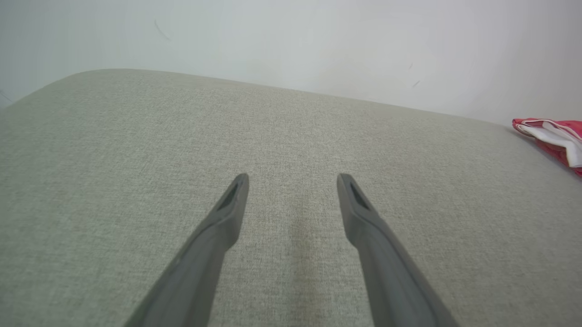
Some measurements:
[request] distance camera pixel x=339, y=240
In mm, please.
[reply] Somewhere near 141 millimeters.
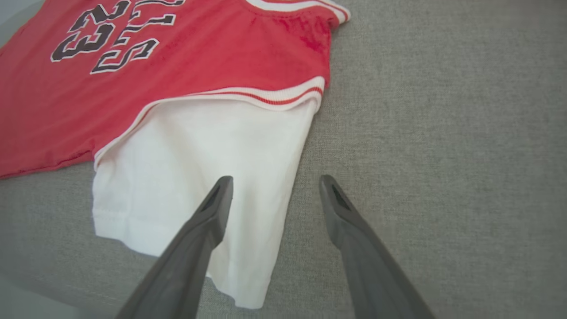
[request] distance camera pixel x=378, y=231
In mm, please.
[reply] Somewhere near 112 millimeters.
